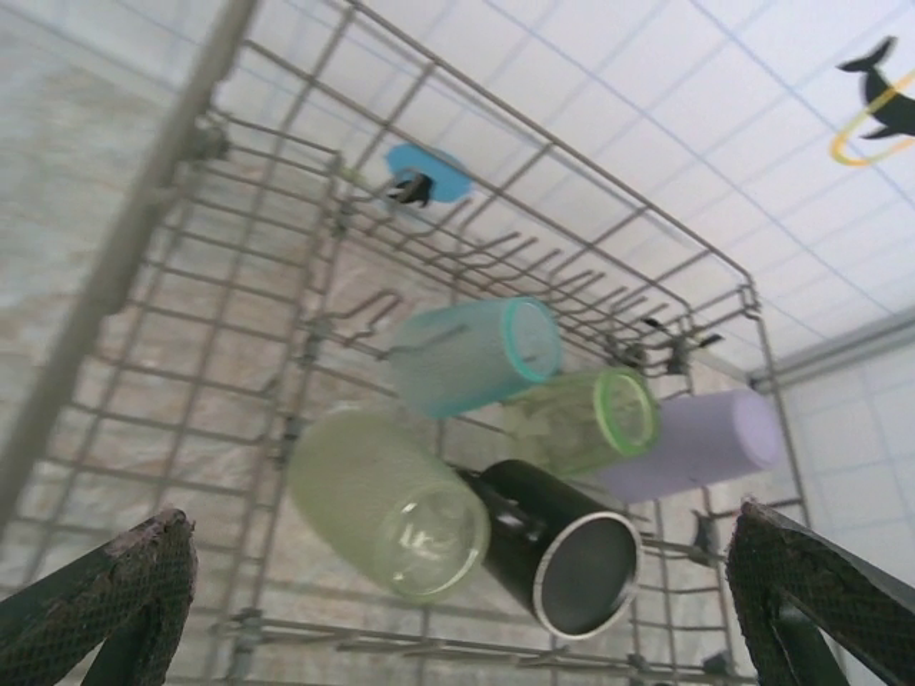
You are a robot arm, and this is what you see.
Pushing the lavender cup at x=694, y=445 away from the teal cup at x=472, y=356: right or left, camera view?
right

If the gripper needs to retreat from the green-rimmed cup at x=586, y=420, does it go left or right from the camera's viewpoint?
left

If the black mug at x=558, y=549 were pushed straight away from the pale green cup at x=388, y=500, which way would it move from the camera's view, left or right?
right

To stack the green-rimmed cup at x=586, y=420 on top of the pale green cup at x=388, y=500, which way across the picture must the green-rimmed cup at x=586, y=420 be moved, right or left?
left

For an observer opposite the camera and looking at it, does the lavender cup at x=694, y=445 appear to the left of the teal cup at x=472, y=356?
yes

